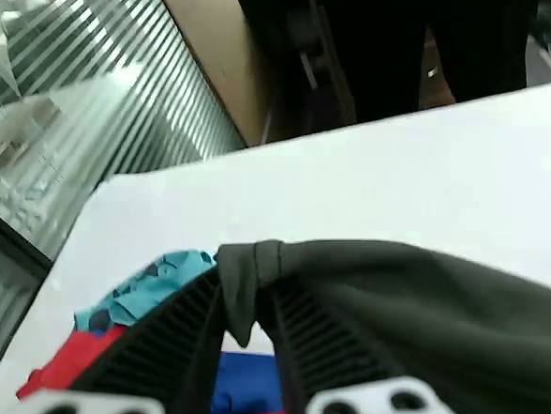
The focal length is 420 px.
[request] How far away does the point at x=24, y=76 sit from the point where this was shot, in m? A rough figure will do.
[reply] The point at x=24, y=76 lies at roughly 0.73 m from the camera.
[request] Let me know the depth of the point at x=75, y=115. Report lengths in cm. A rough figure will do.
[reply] The point at x=75, y=115 lies at roughly 82 cm from the camera.
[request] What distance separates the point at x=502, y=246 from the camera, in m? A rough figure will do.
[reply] Along the camera's viewing axis, the point at x=502, y=246 is 0.41 m out.
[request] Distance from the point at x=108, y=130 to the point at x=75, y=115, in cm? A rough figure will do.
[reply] As the crow flies, the point at x=75, y=115 to the point at x=108, y=130 is 8 cm.
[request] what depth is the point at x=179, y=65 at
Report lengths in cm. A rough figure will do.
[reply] The point at x=179, y=65 appears at a camera distance of 119 cm.
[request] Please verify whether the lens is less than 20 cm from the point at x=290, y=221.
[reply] no
